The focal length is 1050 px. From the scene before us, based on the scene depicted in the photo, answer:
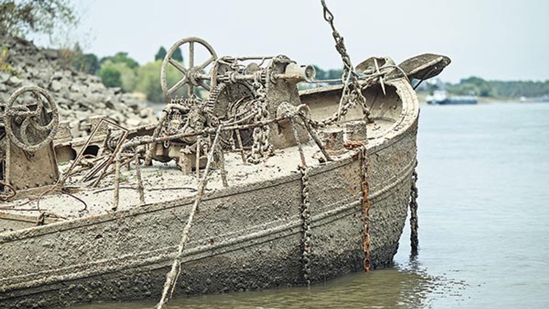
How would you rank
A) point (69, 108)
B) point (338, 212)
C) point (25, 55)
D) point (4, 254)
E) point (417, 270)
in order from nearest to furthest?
point (4, 254) < point (338, 212) < point (417, 270) < point (69, 108) < point (25, 55)

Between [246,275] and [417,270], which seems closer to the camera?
[246,275]

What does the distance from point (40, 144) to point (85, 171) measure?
2019 mm

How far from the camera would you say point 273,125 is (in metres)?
14.2

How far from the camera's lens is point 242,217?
38.6 feet

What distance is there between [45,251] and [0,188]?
75.6 inches

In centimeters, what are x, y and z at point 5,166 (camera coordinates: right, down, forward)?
(-307, 14, 1199)

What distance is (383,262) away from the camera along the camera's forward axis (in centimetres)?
1464

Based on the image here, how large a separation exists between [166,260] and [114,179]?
194 cm

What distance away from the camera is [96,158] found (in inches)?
539

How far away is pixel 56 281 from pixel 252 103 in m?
4.40

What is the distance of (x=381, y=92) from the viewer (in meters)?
17.5

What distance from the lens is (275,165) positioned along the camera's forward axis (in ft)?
43.4

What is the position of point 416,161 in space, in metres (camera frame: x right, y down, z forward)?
(2.18, 0.10, 16.05)

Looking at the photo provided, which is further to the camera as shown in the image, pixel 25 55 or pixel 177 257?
pixel 25 55

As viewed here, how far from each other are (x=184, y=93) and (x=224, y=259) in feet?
157

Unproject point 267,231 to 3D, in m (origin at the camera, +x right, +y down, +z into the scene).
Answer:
(-0.08, 0.88, 12.05)

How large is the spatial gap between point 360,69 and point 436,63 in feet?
4.38

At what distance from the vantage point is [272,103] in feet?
46.4

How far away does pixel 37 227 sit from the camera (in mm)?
10578

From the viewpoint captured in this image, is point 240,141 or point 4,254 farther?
point 240,141

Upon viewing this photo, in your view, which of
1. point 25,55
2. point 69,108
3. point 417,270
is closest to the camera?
point 417,270

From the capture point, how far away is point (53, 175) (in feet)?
40.9
